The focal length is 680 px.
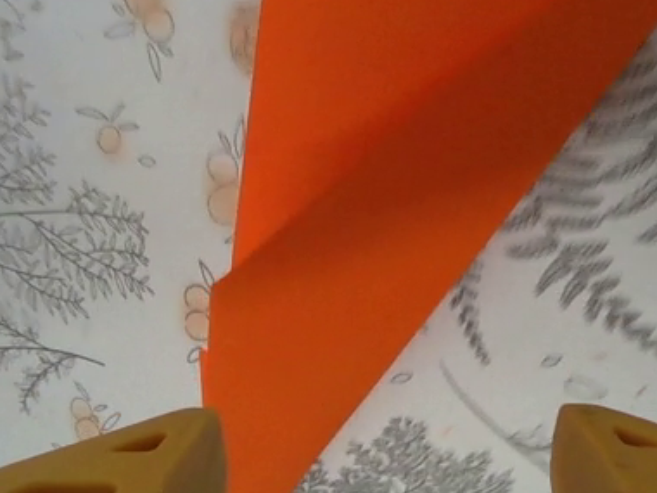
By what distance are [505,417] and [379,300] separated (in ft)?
0.13

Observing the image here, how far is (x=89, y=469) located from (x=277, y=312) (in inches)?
3.51

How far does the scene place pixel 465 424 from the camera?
0.544ft

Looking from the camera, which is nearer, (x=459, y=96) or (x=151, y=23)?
(x=459, y=96)

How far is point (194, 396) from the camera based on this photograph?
0.20 meters

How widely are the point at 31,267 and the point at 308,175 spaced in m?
0.11

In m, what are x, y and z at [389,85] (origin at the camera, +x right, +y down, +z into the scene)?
(0.014, -0.037, 0.153)

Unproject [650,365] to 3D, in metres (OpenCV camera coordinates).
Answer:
(0.069, 0.026, 0.142)

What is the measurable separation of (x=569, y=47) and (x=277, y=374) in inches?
4.03

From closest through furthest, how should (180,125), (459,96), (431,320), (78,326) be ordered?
(459,96) → (431,320) → (180,125) → (78,326)

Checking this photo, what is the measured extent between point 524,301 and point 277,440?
7.4 centimetres

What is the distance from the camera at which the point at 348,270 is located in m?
0.16

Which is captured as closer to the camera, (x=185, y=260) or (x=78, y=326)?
(x=185, y=260)

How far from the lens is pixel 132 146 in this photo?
195 millimetres

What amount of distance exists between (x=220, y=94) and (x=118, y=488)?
12.2cm

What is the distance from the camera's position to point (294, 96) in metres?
0.17

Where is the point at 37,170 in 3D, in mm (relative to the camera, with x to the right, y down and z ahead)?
(-89, -24, 214)

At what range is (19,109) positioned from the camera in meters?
0.21

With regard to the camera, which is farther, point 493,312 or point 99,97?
point 99,97

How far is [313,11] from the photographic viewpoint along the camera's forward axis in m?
0.16

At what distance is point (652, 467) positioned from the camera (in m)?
0.07

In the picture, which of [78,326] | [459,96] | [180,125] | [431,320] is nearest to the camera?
[459,96]

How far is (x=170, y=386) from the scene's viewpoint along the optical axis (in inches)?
8.16
